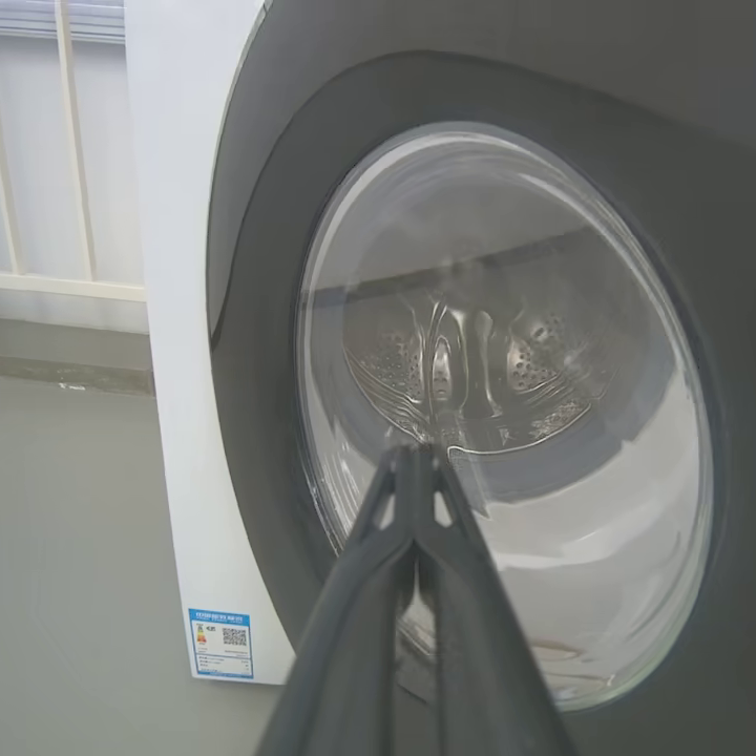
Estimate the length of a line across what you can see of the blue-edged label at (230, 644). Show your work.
True size ≈ 6.3 cm
Edge pixels: (193, 644), (251, 644)
Apparent size = 251 - 193 = 58 px
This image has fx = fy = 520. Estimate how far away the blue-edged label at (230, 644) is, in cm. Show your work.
Distance from the camera = focal length · true size / apparent size = 520 · 6.3 / 58 = 56.5 cm
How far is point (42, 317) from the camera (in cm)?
127.4
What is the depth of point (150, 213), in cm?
38.0
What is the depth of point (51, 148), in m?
1.06
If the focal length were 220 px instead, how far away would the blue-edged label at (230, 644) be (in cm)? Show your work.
Distance from the camera = focal length · true size / apparent size = 220 · 6.3 / 58 = 23.9 cm
